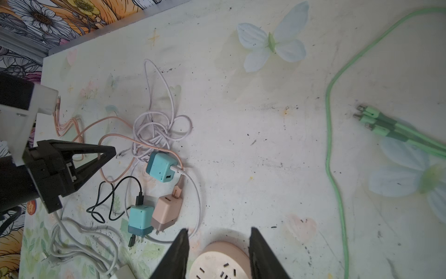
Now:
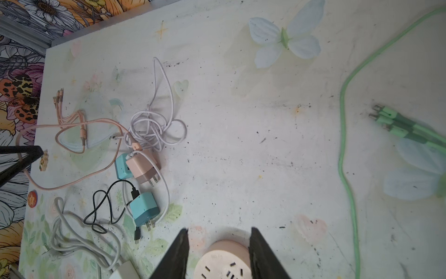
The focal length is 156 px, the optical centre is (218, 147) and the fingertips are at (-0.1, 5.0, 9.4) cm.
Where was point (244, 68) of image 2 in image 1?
[234, 73]
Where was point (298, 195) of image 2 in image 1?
[288, 195]
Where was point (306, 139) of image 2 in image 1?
[294, 140]
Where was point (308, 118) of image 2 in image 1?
[296, 120]
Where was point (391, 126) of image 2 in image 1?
[374, 125]
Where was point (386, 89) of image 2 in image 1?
[369, 90]
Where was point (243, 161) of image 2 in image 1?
[234, 163]
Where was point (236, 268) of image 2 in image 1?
[229, 268]
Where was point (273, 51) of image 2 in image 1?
[261, 55]
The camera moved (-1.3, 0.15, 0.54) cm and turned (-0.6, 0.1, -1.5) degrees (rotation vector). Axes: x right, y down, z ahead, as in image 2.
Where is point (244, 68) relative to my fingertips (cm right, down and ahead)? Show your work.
Same point in image 1: (234, 73)
Lens distortion: small
Corrected for the turn = (234, 73) rotated by (0.6, -0.1, 1.5) degrees = (236, 71)
Parallax in x = 236 - 244 = -8 px, too small to triangulate
Estimated depth ≈ 25.2 cm
Right of the camera ≈ 4.2 cm
Down from the camera ≈ -11.9 cm
Offset = (right, down, depth) - fingertips = (4.2, -11.9, 25.2) - (-0.1, 5.0, 9.4) = (4.3, -16.9, 15.8) cm
Between the fingers? no
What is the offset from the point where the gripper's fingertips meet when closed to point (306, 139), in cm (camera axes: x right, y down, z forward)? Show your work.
Same point in image 1: (294, 140)
Lens distortion: small
Corrected for the turn = (294, 140) rotated by (0.6, -0.1, 1.5) degrees = (294, 140)
Parallax in x = 294 - 306 = -12 px
Pixels from centre = 294 - 218 = 76 px
Depth = (focal length * move right - pixels from centre * move ahead) / parallax = (156 * (-1.3) - 76 * 0.54) / (-12) = (-202.8 - 41.04) / (-12) = -243.84 / (-12) = 20.3 cm
Right of the camera ≈ 11.4 cm
Down from the camera ≈ -0.9 cm
Offset = (right, down, depth) - fingertips = (11.4, -0.9, 20.3) - (-0.1, 5.0, 9.4) = (11.5, -5.9, 10.9) cm
Between the fingers? no
